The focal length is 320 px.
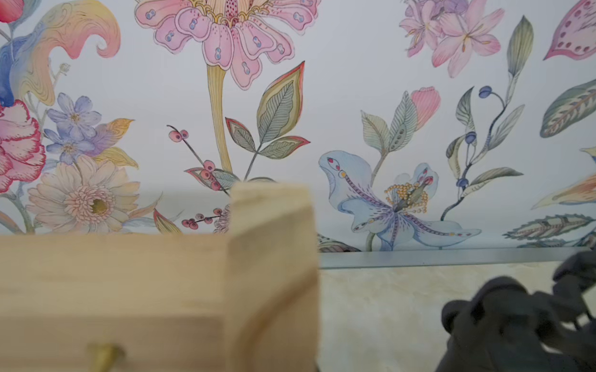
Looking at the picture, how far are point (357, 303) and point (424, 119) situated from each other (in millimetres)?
195

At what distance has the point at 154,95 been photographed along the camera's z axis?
0.932ft

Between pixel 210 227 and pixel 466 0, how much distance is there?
33.3 centimetres

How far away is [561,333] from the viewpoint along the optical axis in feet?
0.462

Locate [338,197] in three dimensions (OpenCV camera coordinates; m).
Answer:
(0.044, 0.011, 0.383)

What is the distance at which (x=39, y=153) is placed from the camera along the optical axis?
0.303m

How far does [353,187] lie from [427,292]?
134 millimetres

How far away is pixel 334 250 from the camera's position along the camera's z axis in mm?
438

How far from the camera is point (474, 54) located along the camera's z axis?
307 millimetres

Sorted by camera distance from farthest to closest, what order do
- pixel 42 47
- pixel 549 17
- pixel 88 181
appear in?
1. pixel 88 181
2. pixel 549 17
3. pixel 42 47

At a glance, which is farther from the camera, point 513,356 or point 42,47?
point 42,47

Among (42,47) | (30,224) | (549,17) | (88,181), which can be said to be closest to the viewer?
(42,47)

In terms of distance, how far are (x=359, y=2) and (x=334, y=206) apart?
0.206 m

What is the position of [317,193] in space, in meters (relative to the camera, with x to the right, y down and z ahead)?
(0.019, 0.007, 0.375)

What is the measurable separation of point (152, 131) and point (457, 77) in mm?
300

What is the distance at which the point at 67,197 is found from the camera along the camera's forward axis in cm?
33.7

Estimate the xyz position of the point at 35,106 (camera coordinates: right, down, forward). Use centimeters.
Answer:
(-25.3, -7.1, 27.5)

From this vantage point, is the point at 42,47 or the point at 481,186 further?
the point at 481,186

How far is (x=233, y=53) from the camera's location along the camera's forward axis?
0.272 m

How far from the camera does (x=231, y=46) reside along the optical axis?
10.55 inches

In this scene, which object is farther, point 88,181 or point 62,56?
point 88,181

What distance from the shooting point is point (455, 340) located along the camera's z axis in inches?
6.45

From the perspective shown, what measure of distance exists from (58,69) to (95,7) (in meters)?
0.067
